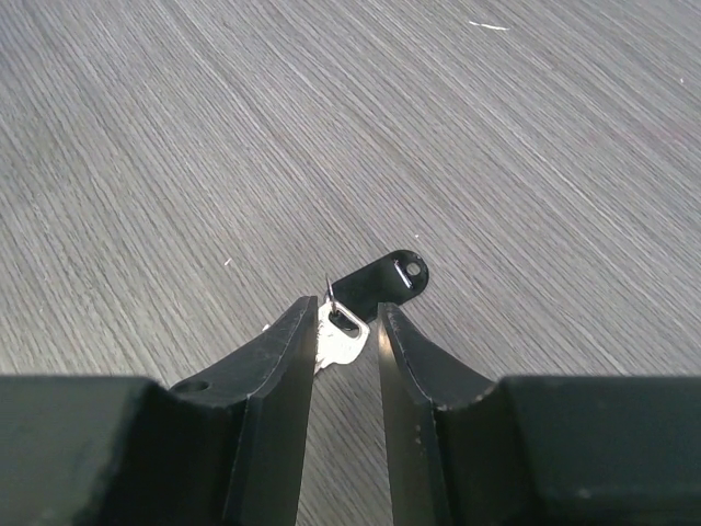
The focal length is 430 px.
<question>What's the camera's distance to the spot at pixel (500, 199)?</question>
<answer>Approximately 0.205 m.</answer>
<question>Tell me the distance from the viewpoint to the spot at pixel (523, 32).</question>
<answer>It's roughly 0.251 m from the lens.</answer>
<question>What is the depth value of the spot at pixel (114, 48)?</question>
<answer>0.233 m, roughly.</answer>
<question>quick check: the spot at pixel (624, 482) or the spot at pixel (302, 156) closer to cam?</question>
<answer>Closer: the spot at pixel (624, 482)</answer>
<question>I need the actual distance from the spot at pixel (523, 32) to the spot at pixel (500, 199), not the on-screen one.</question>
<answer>Roughly 0.120 m.</answer>
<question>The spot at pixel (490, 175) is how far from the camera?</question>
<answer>Looks like 0.210 m.</answer>
